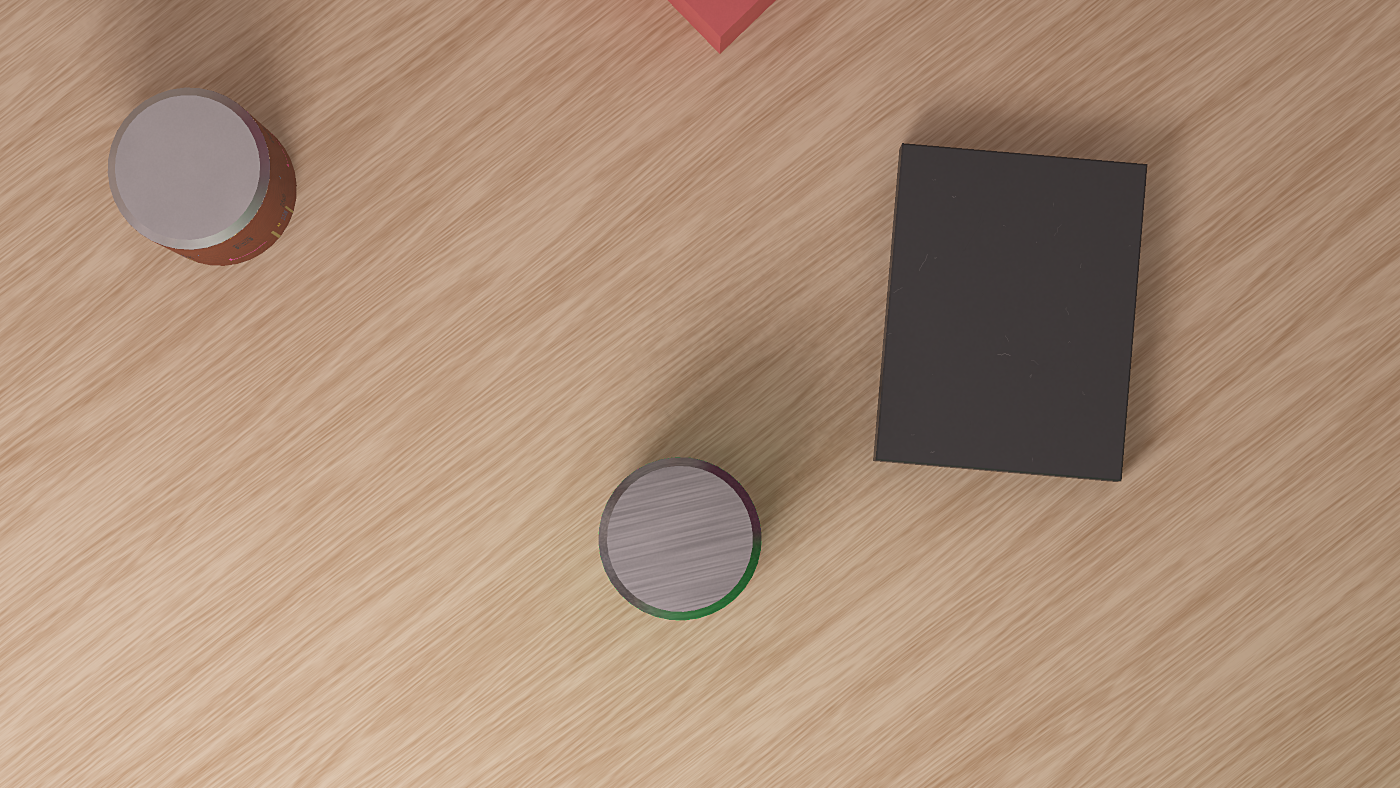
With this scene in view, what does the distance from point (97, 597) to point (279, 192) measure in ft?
0.73

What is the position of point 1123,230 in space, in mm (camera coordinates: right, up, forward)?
(203, 78, 1631)

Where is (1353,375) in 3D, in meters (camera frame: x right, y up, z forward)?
(0.317, 0.009, 1.654)

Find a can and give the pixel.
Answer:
(201, 177)

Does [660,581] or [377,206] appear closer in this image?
[660,581]

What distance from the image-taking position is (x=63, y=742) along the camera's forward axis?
1.65 m

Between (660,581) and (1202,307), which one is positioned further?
(1202,307)

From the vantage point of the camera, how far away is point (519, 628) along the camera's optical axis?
5.415ft

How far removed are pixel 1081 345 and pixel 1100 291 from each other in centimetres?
2.7

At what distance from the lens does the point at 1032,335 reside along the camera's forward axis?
162.9cm

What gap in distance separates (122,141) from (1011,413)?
43.6cm

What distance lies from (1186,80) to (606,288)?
30.0 cm

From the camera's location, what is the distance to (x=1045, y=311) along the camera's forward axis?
5.345 ft

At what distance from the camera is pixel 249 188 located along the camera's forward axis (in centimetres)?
154.8

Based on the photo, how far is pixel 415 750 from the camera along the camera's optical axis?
1.65 meters

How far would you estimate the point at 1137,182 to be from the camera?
1.63m

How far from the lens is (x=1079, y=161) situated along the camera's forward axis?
1.63 metres
